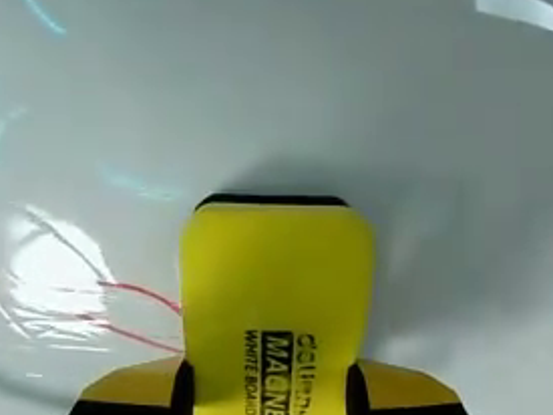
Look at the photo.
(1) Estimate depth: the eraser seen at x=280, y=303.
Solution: approximately 0.107 m
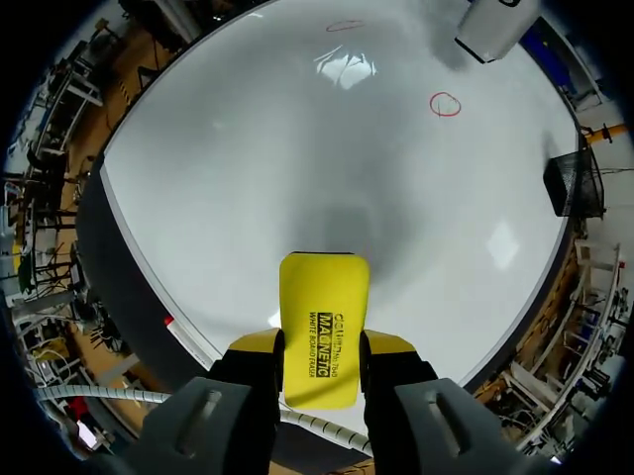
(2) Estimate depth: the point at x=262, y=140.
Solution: approximately 0.162 m
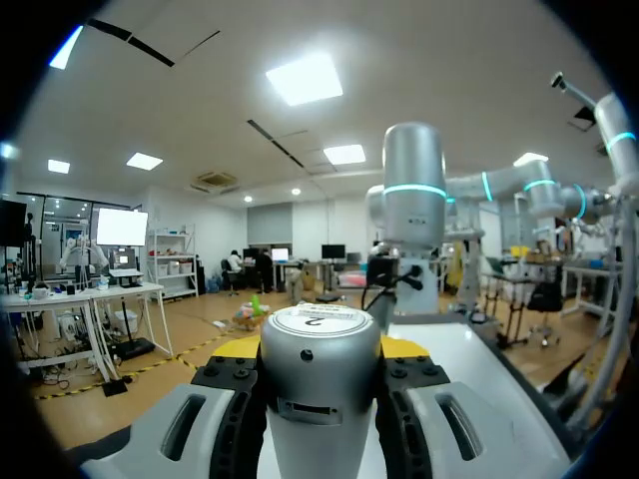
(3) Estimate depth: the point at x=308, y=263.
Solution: approximately 5.095 m
